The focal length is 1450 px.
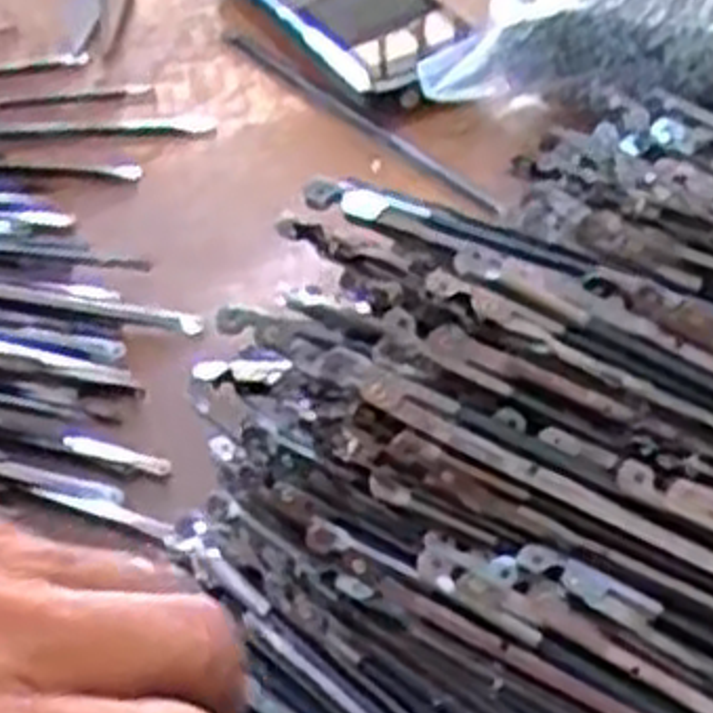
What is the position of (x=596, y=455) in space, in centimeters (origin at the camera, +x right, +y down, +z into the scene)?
(4.6, 1.9, 28.4)

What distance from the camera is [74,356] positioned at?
0.418 metres

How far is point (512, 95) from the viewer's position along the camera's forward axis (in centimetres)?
50.0

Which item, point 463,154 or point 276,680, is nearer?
point 276,680

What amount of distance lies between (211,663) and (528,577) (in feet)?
0.249

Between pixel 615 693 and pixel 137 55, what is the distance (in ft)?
1.135

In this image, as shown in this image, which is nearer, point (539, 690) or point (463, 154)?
point (539, 690)

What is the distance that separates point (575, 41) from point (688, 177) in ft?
0.384

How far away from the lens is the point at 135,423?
40.5 centimetres

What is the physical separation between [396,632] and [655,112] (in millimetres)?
195

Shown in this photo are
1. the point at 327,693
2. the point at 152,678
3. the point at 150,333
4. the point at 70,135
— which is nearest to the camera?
the point at 152,678

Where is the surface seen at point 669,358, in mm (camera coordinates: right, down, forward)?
(61, 1, 287)

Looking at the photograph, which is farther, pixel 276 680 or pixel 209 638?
pixel 276 680

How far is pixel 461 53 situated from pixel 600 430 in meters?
0.215

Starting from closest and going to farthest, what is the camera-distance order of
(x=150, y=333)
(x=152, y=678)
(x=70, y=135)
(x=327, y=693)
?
(x=152, y=678) → (x=327, y=693) → (x=150, y=333) → (x=70, y=135)

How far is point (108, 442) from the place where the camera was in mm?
396

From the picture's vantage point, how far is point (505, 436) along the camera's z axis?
285 mm

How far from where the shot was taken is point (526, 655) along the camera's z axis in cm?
28.3

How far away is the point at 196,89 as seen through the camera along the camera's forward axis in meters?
0.520

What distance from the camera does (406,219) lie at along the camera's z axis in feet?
1.035

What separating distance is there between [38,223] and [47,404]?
0.082 meters

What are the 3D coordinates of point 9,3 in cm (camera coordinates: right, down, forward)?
(-13.4, -13.6, 55.8)

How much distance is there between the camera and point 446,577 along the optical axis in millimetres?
287
